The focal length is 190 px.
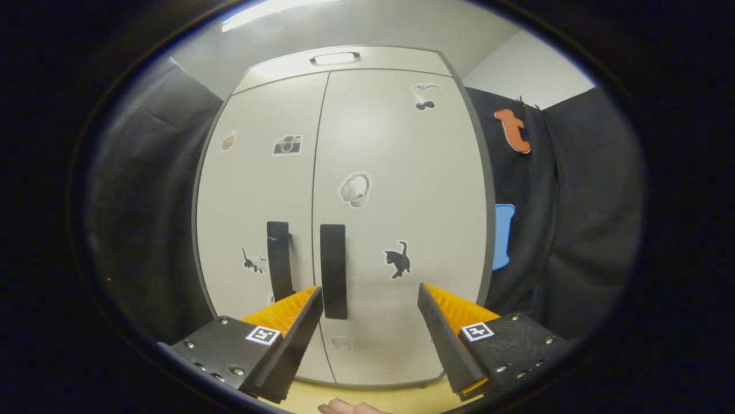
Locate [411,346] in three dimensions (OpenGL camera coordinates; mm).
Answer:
(73, -264, -231)

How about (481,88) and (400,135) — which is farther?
(481,88)

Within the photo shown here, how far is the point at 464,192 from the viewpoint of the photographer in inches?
9.40

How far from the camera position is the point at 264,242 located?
0.25 m

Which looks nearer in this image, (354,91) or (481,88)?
(354,91)

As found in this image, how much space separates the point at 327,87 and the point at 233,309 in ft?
1.71

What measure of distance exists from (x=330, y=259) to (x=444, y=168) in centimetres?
20.8

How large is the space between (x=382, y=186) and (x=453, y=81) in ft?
1.00

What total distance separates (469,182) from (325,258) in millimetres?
233

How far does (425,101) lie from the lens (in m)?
0.25

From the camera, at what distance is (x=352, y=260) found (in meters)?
0.24

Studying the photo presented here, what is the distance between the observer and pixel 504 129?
0.60 m

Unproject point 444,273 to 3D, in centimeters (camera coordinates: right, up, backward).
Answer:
(10.9, -10.0, -23.5)

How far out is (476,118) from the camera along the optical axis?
0.799 ft

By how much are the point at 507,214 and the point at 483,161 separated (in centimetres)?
55.7

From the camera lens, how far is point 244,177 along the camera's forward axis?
0.25m

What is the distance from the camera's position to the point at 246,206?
24.9cm

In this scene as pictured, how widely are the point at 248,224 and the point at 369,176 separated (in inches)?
8.12

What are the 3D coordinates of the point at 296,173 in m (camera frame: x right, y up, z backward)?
(-0.107, 0.062, -0.250)

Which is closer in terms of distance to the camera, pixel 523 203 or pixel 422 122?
pixel 422 122

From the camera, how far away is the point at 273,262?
0.22 m
